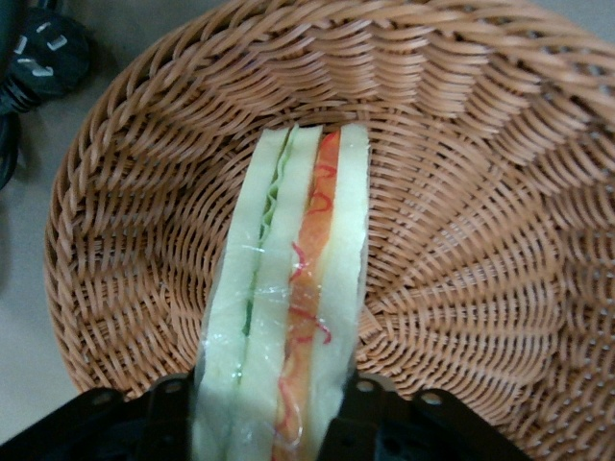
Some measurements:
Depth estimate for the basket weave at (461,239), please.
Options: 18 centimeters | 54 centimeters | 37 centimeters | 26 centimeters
18 centimeters
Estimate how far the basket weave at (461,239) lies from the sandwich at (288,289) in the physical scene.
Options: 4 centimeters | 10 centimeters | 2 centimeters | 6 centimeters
10 centimeters
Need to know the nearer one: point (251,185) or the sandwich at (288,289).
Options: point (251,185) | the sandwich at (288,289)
the sandwich at (288,289)
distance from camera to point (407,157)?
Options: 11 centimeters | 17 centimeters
17 centimeters
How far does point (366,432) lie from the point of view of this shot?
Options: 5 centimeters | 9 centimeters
9 centimeters
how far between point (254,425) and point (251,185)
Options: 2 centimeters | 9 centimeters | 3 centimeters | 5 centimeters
9 centimeters
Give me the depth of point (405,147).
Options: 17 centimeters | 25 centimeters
17 centimeters
